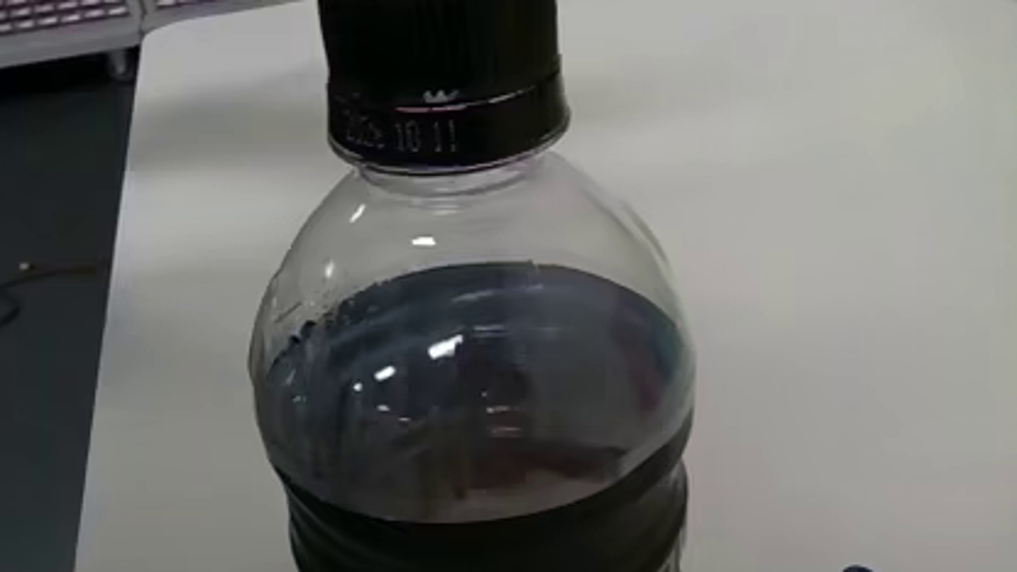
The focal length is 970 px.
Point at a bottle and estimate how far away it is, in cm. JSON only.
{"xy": [485, 475], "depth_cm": 12.4}
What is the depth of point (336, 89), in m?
0.121
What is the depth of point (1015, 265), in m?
0.385
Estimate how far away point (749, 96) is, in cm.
55.8
